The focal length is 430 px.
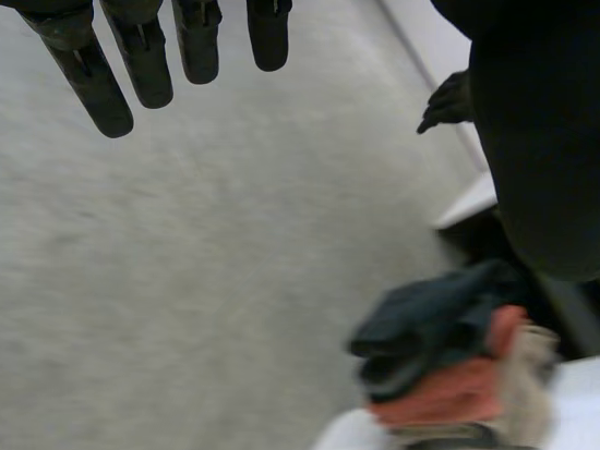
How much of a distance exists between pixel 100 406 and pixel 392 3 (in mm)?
2596

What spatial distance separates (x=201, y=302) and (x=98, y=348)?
0.690ft

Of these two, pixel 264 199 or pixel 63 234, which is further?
pixel 264 199

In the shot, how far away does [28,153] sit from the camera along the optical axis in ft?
2.264

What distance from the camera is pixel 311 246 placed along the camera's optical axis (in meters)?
1.111

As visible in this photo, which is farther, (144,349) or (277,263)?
(277,263)

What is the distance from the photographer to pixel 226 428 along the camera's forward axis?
0.727m

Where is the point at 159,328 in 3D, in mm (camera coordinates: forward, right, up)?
(721, -241, -178)

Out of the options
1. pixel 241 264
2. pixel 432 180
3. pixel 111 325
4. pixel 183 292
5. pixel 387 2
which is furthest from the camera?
pixel 387 2

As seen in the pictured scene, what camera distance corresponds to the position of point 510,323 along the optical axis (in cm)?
59.4

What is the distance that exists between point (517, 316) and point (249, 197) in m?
0.630

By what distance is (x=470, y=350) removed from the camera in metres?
0.511

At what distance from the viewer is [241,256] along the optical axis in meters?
0.926

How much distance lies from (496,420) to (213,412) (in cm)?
44.5

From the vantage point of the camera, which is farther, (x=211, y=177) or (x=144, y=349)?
(x=211, y=177)

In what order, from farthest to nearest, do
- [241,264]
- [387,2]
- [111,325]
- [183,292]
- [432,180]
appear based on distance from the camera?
[387,2]
[432,180]
[241,264]
[183,292]
[111,325]

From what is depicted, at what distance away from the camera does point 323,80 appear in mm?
1587

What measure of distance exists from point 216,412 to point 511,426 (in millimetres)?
457

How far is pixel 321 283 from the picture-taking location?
1.076m

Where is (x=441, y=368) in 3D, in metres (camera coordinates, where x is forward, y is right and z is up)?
(0.550, 0.180, -0.185)

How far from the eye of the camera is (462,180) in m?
2.223

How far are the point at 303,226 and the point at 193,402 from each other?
0.548 meters

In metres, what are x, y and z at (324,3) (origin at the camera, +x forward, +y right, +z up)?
(1.950, 0.109, 1.002)
